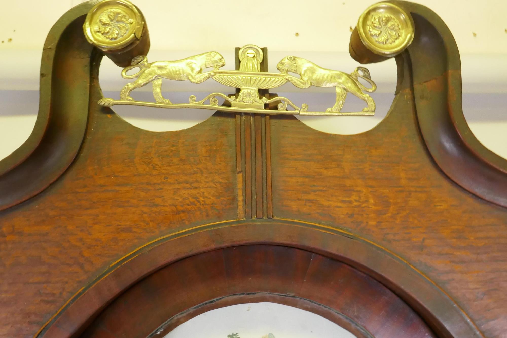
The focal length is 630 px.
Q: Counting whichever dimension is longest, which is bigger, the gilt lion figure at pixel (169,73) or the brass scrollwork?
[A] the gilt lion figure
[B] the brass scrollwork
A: [B] the brass scrollwork
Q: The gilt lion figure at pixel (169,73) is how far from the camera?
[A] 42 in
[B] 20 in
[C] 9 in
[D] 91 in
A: [B] 20 in
